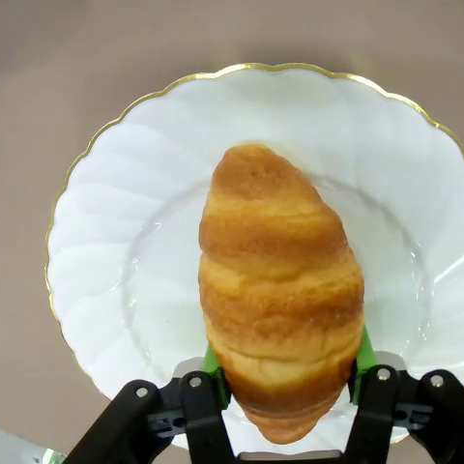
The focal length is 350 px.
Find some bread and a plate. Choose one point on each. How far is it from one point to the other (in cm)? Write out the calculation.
Bread: pixel (281, 280), depth ≈ 10.2 cm
Plate: pixel (420, 215), depth ≈ 12.6 cm
Offset across the image ≈ 5.9 cm
Depth offset = 12.6 − 10.2 = 2.4 cm
Distance = √(offset across the image² + depth offset²) = √(5.9² + 2.4²) = 6.4 cm
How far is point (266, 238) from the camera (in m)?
0.103
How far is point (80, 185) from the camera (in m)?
0.127
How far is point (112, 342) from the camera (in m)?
0.163
